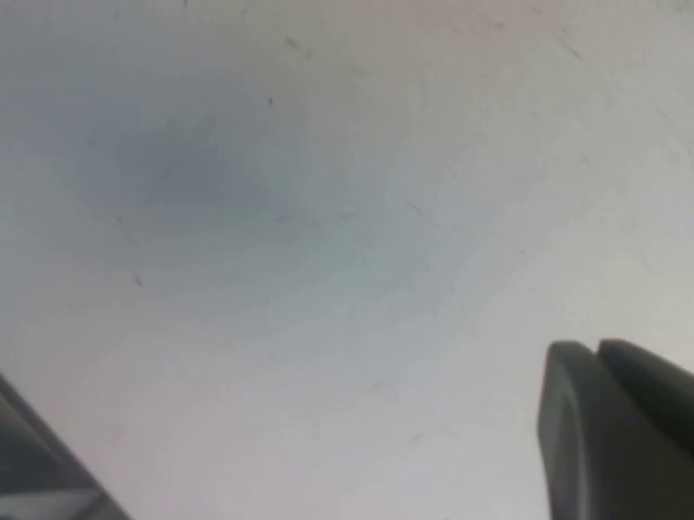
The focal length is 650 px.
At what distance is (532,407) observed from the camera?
9.93 inches

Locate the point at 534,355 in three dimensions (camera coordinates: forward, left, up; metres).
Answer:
(0.251, -0.075, -0.034)

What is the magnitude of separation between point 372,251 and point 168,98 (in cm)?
10.2

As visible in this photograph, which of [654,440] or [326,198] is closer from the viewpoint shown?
[654,440]

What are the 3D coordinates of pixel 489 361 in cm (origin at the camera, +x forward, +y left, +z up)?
(25.3, -5.9, -3.6)

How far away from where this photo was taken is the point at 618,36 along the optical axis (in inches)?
9.59

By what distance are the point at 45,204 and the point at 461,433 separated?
19.0cm

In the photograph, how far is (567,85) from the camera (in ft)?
0.808

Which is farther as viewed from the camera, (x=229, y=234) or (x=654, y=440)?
(x=229, y=234)

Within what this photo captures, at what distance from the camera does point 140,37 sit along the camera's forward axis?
0.263m

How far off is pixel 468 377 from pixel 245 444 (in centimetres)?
9.3

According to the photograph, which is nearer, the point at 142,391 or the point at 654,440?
the point at 654,440

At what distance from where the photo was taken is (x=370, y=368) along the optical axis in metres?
0.257

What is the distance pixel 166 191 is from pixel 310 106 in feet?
0.219

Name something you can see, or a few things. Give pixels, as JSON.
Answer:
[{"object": "dark strip", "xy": [33, 471]}]

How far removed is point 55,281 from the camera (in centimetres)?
26.7

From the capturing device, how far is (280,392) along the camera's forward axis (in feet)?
0.855

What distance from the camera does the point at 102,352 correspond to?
0.874 ft
